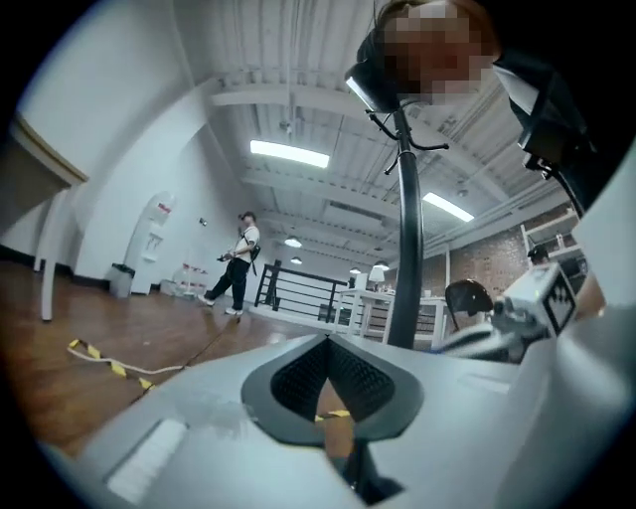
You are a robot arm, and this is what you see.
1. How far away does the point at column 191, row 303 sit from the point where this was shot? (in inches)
Maybe 66.6 inches.
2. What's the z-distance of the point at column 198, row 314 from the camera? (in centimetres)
About 141.7 centimetres from the camera.
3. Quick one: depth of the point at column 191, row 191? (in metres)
1.788 metres from the camera.
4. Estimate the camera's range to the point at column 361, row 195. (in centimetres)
It's roughly 308.9 centimetres from the lens.
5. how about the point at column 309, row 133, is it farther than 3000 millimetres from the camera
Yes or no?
No.
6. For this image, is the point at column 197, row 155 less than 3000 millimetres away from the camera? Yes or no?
Yes.
